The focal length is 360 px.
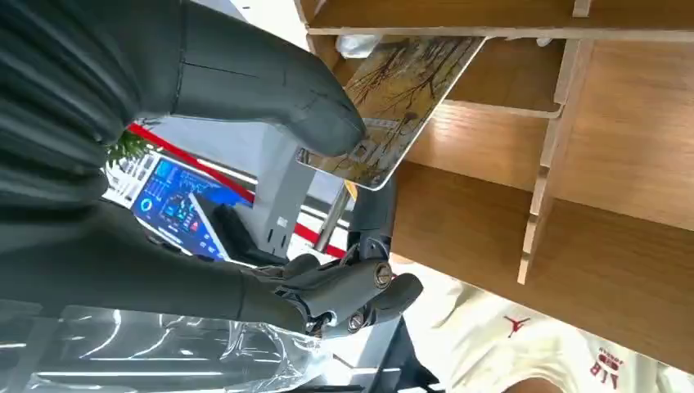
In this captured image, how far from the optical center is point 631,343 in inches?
6.62

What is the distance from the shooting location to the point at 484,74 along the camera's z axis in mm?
137

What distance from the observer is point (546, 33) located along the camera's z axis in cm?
10.1

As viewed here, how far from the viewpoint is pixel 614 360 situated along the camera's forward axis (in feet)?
2.525

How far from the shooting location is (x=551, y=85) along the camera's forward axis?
12.2 centimetres

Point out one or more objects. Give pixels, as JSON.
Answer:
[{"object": "card", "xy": [402, 90]}]

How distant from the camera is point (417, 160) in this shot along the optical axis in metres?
0.256
